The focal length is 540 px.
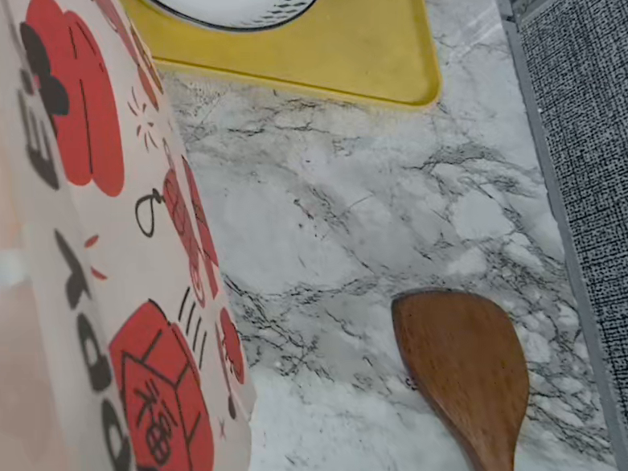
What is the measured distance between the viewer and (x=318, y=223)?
0.440m

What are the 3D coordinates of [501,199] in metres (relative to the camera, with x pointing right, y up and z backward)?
(0.147, 0.031, -0.549)

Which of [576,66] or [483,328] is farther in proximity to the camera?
[576,66]

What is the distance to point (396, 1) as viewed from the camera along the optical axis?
56.9 centimetres

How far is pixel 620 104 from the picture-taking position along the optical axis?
2.086 feet

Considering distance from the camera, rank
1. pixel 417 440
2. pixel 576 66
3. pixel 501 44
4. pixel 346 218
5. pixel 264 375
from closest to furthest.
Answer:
1. pixel 264 375
2. pixel 417 440
3. pixel 346 218
4. pixel 501 44
5. pixel 576 66

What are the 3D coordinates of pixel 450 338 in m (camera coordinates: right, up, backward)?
(0.089, -0.068, -0.456)

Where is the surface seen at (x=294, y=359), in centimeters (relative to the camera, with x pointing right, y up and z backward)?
(-1.7, -7.9, -39.2)

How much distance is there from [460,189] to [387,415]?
202 millimetres

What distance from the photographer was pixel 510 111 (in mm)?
597

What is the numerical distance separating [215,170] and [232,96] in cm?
6.7

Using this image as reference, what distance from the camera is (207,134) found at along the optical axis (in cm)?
41.3

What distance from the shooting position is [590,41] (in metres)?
0.667

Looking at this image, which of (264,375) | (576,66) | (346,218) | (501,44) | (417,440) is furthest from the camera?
(576,66)

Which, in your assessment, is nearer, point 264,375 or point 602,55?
point 264,375

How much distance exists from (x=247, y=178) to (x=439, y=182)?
17.8 centimetres

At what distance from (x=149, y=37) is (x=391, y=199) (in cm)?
23.1

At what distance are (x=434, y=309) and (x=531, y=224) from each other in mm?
146

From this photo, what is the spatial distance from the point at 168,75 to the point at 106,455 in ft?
1.229

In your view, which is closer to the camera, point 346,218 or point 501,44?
point 346,218

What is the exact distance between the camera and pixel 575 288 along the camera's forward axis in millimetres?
577

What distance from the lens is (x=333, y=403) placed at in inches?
15.65

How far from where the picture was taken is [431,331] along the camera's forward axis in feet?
1.476
